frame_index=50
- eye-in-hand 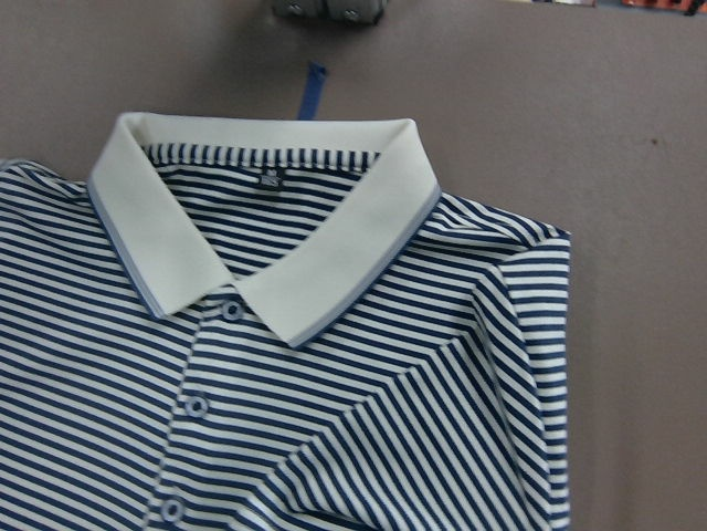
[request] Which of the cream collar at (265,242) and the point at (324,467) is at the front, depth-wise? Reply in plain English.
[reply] In the comparison between the cream collar at (265,242) and the point at (324,467), the closer to the camera is the point at (324,467).
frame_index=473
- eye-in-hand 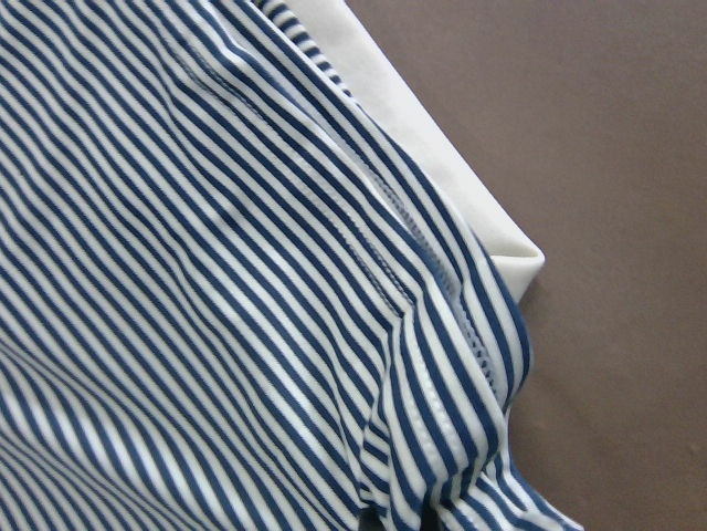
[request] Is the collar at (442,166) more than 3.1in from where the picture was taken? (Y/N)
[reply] Y
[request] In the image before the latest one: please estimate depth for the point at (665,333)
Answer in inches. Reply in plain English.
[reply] In camera coordinates, the point at (665,333) has a depth of 10in.
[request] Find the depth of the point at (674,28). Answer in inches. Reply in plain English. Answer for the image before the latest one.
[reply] The point at (674,28) has a depth from the camera of 11in.
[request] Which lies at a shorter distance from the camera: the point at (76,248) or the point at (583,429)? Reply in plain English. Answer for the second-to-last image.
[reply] When the point at (76,248) and the point at (583,429) are compared by distance to the camera, the closer is the point at (583,429).
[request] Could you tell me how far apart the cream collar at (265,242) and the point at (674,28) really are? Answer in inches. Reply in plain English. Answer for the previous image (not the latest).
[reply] The 3D distance between the cream collar at (265,242) and the point at (674,28) comes to 10in.
